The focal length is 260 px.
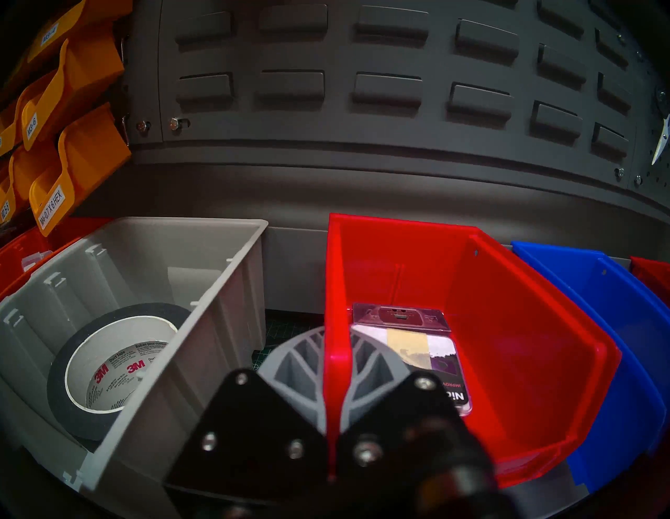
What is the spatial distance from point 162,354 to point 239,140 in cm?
18.1

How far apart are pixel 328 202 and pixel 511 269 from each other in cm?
22.1

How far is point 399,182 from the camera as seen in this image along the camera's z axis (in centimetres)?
27.8

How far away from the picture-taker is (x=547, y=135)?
18.0cm

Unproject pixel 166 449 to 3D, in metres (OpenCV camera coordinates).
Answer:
(-0.072, 0.081, 0.091)

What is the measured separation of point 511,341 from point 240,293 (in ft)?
0.533

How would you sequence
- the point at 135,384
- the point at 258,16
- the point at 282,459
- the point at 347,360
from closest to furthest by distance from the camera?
the point at 282,459, the point at 347,360, the point at 258,16, the point at 135,384

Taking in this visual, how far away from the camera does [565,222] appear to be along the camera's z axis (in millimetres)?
302

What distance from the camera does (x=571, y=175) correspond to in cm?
19.4

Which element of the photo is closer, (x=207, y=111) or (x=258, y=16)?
(x=258, y=16)

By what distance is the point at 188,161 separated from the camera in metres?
0.213

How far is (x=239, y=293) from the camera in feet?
0.541

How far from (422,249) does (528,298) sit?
0.247 ft

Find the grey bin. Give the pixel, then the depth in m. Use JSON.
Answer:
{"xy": [145, 326], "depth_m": 0.171}

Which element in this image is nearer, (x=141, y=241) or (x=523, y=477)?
(x=523, y=477)

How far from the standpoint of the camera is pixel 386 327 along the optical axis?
0.175 meters

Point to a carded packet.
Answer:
[409,358]

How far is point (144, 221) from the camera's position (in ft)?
0.659

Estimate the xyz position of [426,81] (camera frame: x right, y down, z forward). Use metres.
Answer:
(0.069, -0.134, 0.173)
